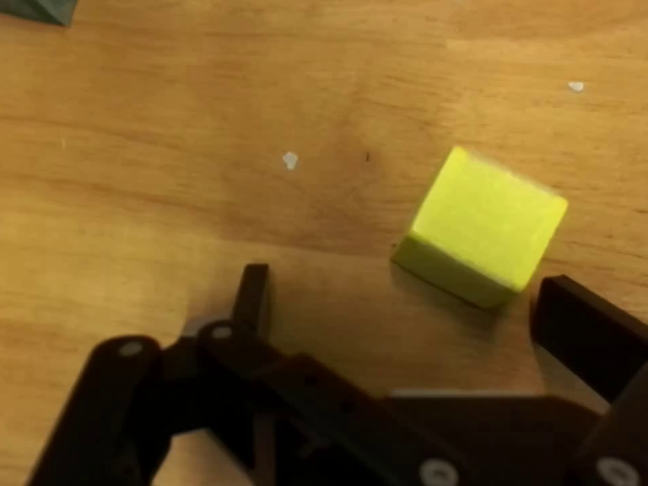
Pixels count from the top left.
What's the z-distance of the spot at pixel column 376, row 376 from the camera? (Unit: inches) 6.3 inches
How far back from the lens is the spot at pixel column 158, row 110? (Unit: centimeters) 17.3 centimeters
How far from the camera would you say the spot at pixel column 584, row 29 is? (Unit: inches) 6.7 inches
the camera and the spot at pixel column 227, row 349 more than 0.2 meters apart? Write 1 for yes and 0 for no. 0
